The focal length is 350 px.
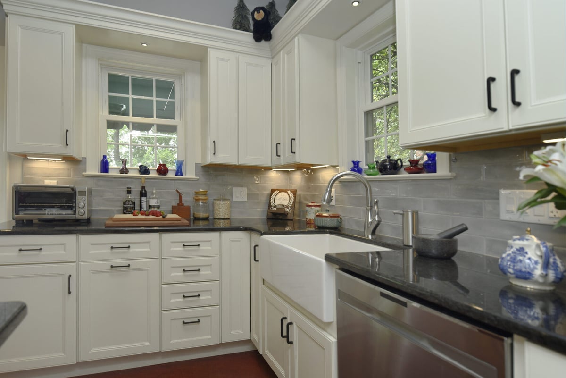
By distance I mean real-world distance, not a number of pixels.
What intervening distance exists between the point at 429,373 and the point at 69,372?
2.46 meters

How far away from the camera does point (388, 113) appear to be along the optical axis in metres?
2.40

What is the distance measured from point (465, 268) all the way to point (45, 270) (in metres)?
2.42

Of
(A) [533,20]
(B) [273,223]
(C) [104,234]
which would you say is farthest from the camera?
(B) [273,223]

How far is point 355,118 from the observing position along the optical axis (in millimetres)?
2633

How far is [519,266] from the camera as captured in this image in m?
0.96

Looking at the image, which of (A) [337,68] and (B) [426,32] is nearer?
(B) [426,32]

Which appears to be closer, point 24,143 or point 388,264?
point 388,264

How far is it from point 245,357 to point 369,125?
1983 mm

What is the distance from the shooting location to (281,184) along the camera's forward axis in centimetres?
350

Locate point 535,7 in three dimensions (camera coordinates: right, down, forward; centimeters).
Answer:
(73, -53, 101)

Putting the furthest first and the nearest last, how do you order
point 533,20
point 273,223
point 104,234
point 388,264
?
point 273,223
point 104,234
point 388,264
point 533,20

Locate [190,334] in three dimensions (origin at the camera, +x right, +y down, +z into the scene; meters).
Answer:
(-0.68, 1.06, 2.54)

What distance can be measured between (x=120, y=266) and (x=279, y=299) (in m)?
1.16

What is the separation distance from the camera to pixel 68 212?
257 centimetres

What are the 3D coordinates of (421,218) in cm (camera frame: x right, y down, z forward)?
(75, 16, 189)

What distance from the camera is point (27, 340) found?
2.22 meters

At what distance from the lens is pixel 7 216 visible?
279 cm

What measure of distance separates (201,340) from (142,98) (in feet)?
7.10

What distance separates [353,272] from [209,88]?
2190 mm

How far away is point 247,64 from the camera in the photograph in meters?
3.08

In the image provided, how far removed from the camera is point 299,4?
2.48m
